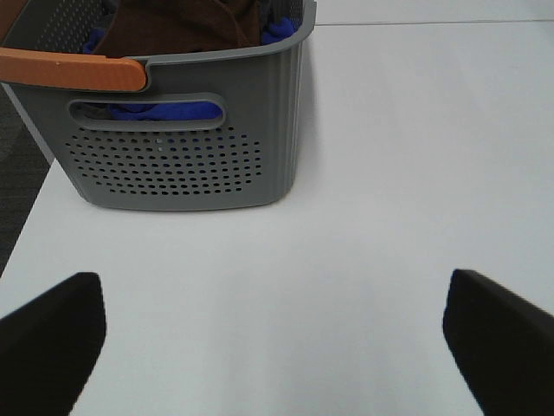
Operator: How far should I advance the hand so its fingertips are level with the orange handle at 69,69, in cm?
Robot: Estimated 21.0 cm.
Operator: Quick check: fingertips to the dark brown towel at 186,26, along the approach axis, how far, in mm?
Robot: 409 mm in the pointing direction.
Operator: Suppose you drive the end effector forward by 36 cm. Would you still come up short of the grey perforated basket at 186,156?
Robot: no
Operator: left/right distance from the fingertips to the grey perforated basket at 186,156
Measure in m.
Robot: About 0.074 m to the left, I think.
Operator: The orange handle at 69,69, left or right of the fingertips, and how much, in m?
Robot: About 0.140 m to the left.
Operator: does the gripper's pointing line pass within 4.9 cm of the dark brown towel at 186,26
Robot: no
